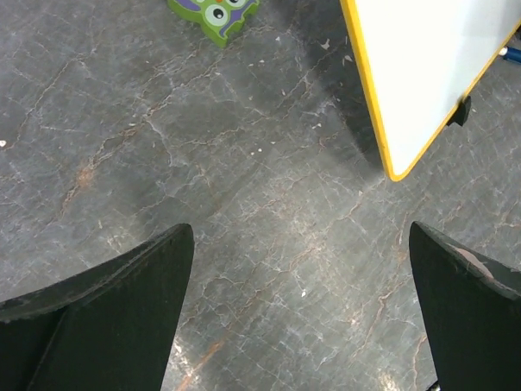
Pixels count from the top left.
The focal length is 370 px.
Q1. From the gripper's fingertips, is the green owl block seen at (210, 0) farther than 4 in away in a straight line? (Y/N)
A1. Y

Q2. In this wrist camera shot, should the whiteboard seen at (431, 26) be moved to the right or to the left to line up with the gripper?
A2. left

